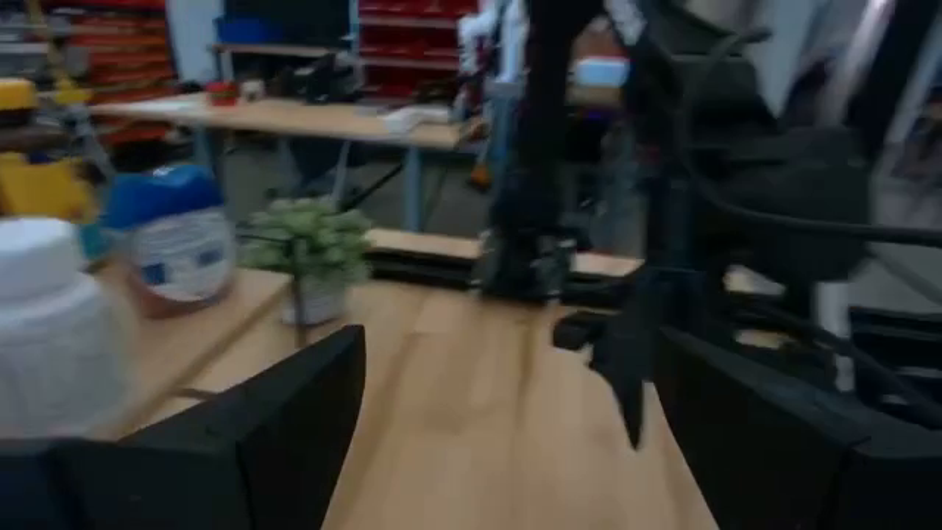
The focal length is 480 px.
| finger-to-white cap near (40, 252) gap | 206 millimetres |
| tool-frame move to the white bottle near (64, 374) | left 191 millimetres, down 59 millimetres, forward 82 millimetres |
